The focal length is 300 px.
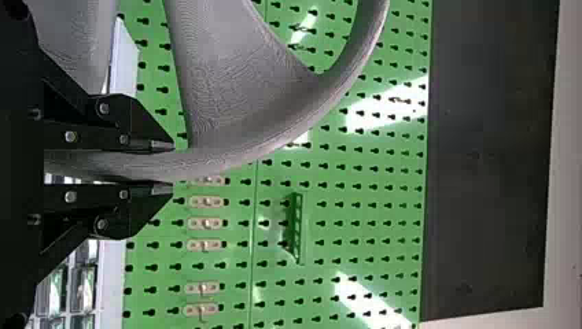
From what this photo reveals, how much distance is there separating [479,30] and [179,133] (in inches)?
39.82

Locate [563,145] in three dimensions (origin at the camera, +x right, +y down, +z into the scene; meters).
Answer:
(1.008, -0.080, 1.090)

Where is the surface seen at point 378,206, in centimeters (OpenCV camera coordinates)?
(23.3, 10.6, 80.5)

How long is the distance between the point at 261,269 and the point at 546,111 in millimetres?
1156

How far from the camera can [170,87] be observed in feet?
2.174

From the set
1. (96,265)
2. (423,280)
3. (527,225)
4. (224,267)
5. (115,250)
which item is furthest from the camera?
(527,225)

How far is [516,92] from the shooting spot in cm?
103.0

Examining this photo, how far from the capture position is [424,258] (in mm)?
908

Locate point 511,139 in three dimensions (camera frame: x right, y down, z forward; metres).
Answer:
(0.761, -0.098, 1.020)

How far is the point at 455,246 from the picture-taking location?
94.3 cm

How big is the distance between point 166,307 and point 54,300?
0.243m

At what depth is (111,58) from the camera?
19.66 inches

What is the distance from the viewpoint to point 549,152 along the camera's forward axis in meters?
1.071

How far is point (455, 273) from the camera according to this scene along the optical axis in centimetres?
93.8

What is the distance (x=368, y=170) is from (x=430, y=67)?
16.45 inches

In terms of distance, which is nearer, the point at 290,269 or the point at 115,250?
the point at 115,250

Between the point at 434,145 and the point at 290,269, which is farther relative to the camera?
the point at 434,145

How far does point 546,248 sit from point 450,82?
2.323ft

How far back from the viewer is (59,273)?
457mm

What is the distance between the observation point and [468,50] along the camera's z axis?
97.0 cm

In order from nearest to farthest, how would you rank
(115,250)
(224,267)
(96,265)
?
1. (96,265)
2. (115,250)
3. (224,267)

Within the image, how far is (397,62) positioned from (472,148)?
40.9 centimetres

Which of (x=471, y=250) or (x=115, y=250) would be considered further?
(x=471, y=250)
